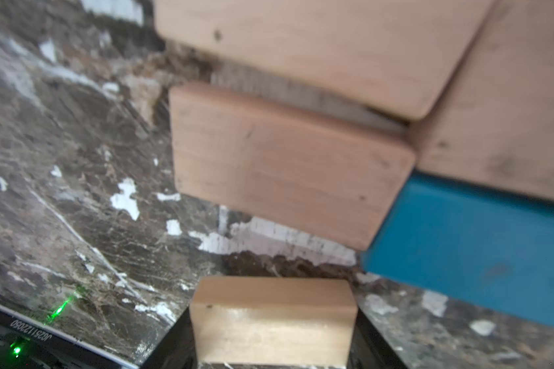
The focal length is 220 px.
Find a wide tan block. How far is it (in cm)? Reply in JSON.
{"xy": [261, 319], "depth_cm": 7.9}
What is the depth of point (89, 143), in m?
0.09
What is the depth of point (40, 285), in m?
0.18
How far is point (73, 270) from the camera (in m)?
0.15
